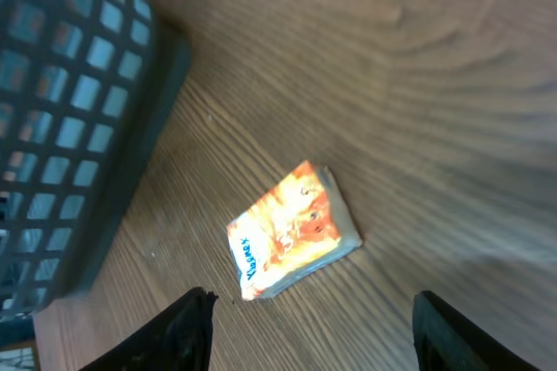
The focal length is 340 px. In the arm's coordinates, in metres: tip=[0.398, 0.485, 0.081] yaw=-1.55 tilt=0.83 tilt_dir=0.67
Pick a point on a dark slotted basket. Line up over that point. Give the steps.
Dark slotted basket: at (93, 60)
Going straight down, the gripper lands at: (418, 284)
Error right in the picture: about -0.224 m
Error up in the picture: about 0.162 m
Picture right, in the arm's axes = (cos(yaw), sin(yaw)) = (cos(-1.55), sin(-1.55)) = (0.021, -1.000)
Picture up, in the arm's axes = (-sin(yaw), cos(yaw)) = (1.000, 0.021)
Move = error right * picture right + error up * picture up = -0.224 * (0.021, -1.000) + 0.162 * (1.000, 0.021) = (0.157, 0.227) m
Target = tip + move = (0.398, 0.485) + (0.157, 0.227) = (0.555, 0.712) m
Distance to move = sqrt(0.157^2 + 0.227^2) = 0.276 m
Lined up to begin with (within 0.02 m)? 0.276 >= 0.02, so no
